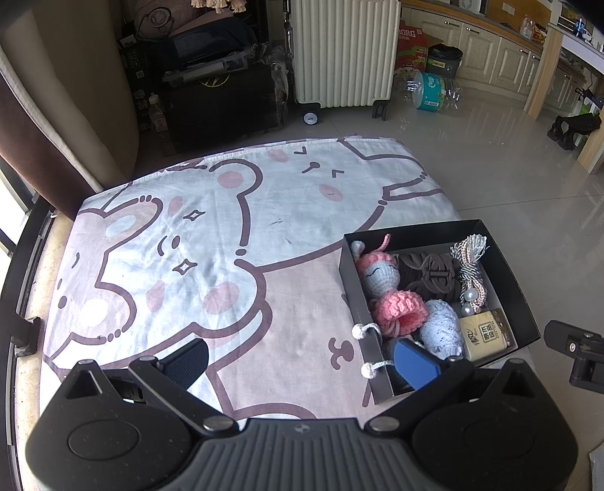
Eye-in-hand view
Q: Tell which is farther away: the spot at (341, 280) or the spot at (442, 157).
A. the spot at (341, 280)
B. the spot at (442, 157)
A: B
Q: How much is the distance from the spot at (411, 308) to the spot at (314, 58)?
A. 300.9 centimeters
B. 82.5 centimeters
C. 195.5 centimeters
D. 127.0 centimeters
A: B
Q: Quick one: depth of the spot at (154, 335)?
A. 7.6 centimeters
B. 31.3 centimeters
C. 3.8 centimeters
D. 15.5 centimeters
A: B
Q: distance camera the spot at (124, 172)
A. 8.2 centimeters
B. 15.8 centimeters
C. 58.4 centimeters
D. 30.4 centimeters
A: C
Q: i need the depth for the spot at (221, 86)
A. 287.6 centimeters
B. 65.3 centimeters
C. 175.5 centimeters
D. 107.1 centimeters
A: B
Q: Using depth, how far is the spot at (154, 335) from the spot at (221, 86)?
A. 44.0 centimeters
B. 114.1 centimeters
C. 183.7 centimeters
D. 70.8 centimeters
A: D
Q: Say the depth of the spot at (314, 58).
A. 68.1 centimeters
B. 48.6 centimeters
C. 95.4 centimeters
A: A
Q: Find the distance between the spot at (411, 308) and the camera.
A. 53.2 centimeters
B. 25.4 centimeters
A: B
